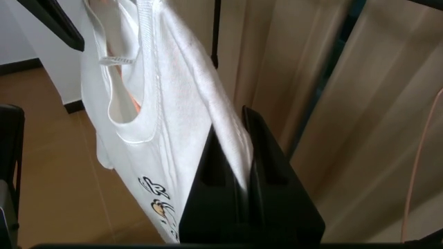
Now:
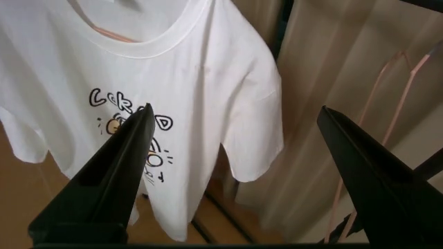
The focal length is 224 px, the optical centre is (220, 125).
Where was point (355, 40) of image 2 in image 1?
[421, 63]
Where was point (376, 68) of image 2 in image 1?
out of view
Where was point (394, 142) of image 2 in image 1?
out of view
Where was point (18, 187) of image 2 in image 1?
[71, 169]
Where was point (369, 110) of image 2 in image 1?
[429, 137]
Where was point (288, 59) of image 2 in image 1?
[341, 77]
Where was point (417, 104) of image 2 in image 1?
out of view
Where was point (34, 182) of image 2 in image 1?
[84, 168]
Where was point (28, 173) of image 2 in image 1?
[80, 159]
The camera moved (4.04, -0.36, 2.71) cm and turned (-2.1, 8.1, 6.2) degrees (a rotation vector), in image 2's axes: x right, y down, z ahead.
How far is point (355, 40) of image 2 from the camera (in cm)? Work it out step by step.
Same point in image 1: (421, 63)
Lens distortion: too large to triangulate
Depth ~ 47.6 cm
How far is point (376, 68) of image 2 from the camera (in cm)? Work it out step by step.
Same point in image 1: out of view, so can't triangulate
Depth ~ 48.5 cm
